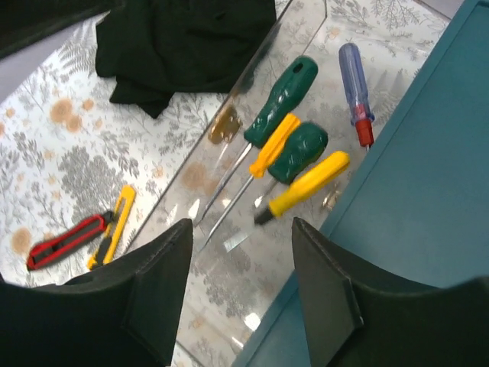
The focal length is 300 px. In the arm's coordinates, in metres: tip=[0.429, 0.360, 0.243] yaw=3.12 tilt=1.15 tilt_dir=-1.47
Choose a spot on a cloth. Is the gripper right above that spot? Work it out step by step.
Cloth: pixel (163, 47)
Spot straight below the gripper: (291, 249)
Error right in the image: about -0.169 m
Error up in the image: about 0.286 m
Image right, in the arm's axes = (cos(yaw), sin(yaw)) = (cos(3.12), sin(3.12)) = (-1.000, 0.022)
Image up, in the arm's axes = (-sin(yaw), cos(yaw)) = (-0.022, -1.000)
Move = error right * image right + error up * image up = -0.169 * (-1.000, 0.022) + 0.286 * (-0.022, -1.000) = (0.163, -0.290) m
Target = tip + move = (0.429, 0.360) + (0.163, -0.290) = (0.592, 0.070) m
Distance to move = sqrt(0.163^2 + (-0.290)^2) = 0.333 m
Lined up (within 0.02 m)? 0.333 >= 0.02, so no
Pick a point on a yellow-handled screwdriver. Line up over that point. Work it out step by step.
Yellow-handled screwdriver: pixel (333, 166)
Spot straight below the gripper: (291, 249)
Error right in the image: about 0.051 m
Error up in the image: about 0.063 m
Image right, in the arm's axes = (cos(yaw), sin(yaw)) = (cos(3.12), sin(3.12)) = (-1.000, 0.022)
Image up, in the arm's axes = (-sin(yaw), cos(yaw)) = (-0.022, -1.000)
Move = error right * image right + error up * image up = 0.051 * (-1.000, 0.022) + 0.063 * (-0.022, -1.000) = (-0.052, -0.062) m
Target = tip + move = (0.429, 0.360) + (-0.052, -0.062) = (0.377, 0.298) m
Distance to move = sqrt((-0.052)^2 + (-0.062)^2) = 0.081 m
Lined up to begin with (within 0.02 m)? 0.081 >= 0.02, so no
